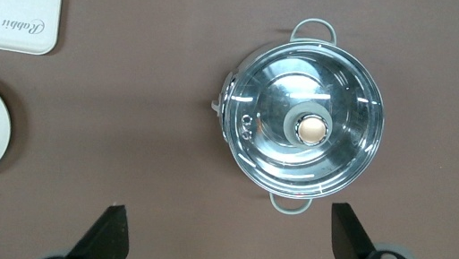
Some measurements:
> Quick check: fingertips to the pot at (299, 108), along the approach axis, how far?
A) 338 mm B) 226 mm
A)
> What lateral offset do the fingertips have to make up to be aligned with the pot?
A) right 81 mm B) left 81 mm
A)
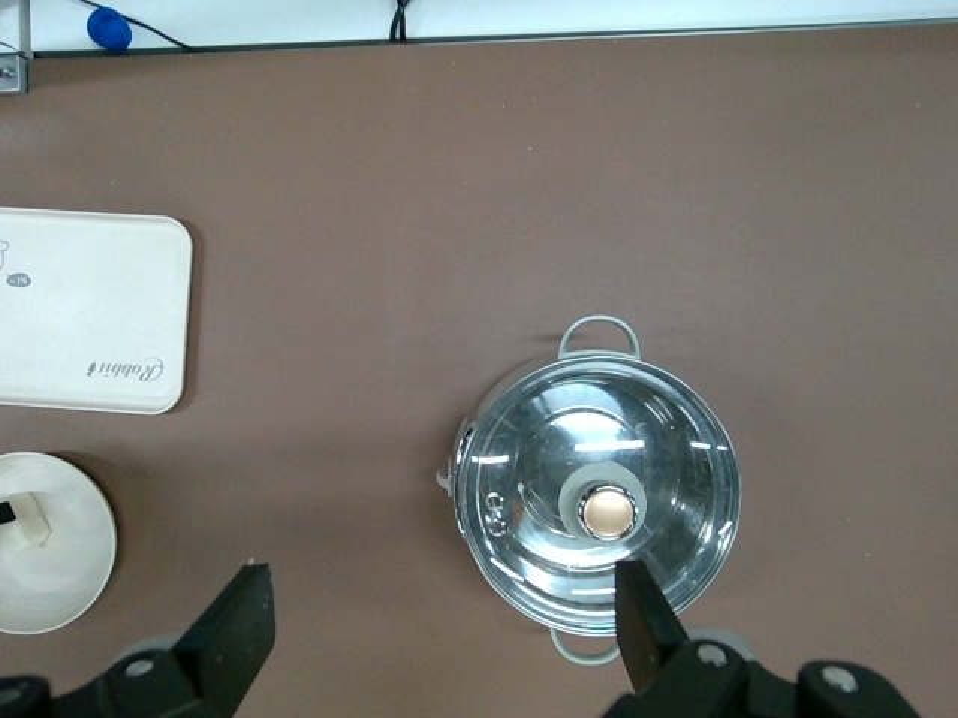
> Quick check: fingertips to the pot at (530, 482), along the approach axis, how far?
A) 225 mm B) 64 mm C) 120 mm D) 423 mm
D)
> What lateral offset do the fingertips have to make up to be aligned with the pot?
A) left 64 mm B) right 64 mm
B)
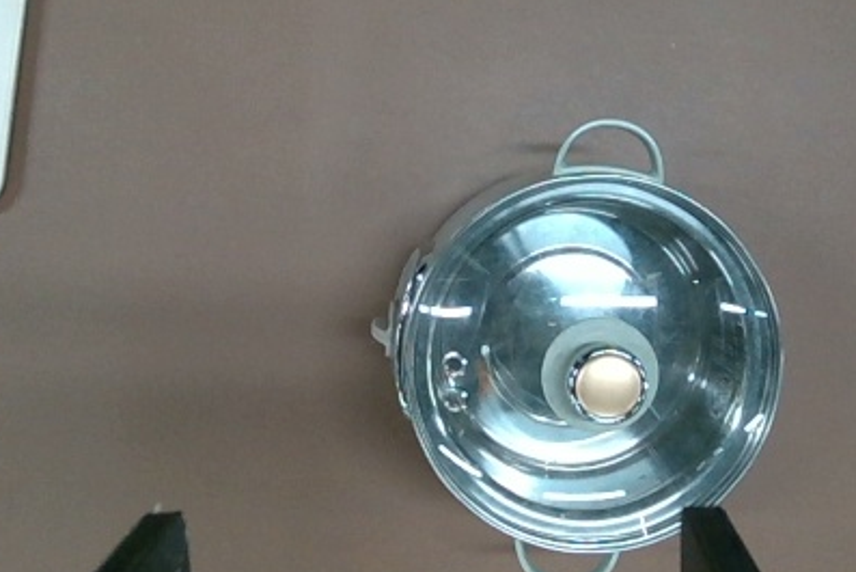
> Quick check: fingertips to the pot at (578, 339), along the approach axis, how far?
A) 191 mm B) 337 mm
B)
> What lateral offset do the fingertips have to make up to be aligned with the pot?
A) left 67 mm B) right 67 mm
B)
